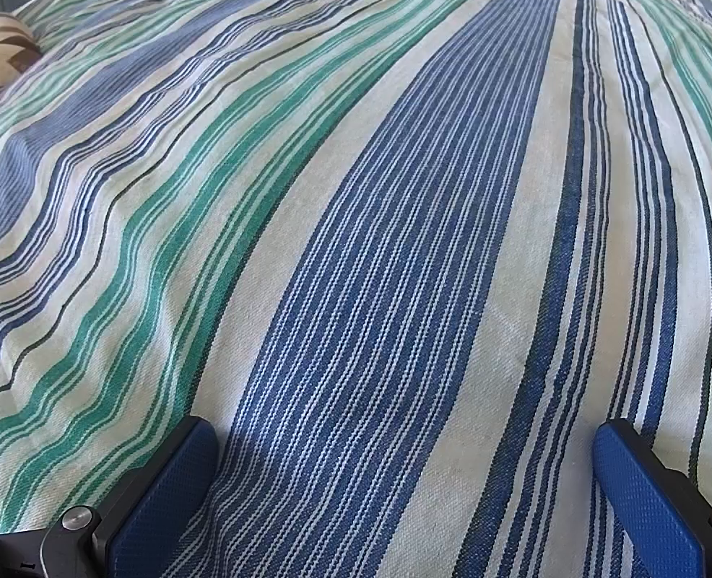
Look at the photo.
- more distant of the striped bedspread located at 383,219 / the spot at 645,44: The spot at 645,44.
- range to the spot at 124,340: 0.107 m.
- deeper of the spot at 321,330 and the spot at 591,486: The spot at 321,330.
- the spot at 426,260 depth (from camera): 0.113 m.
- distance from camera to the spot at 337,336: 0.101 m.
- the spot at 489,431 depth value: 0.085 m.
